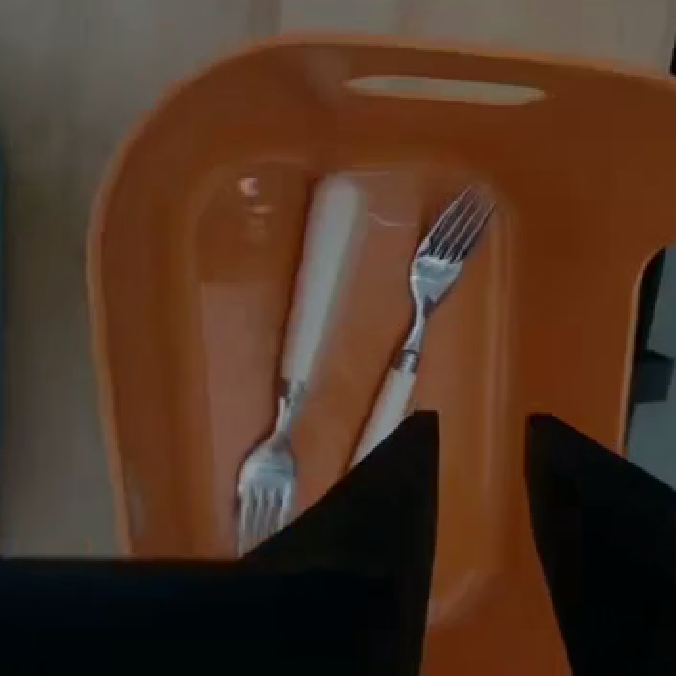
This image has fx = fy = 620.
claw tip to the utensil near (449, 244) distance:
7.4 inches
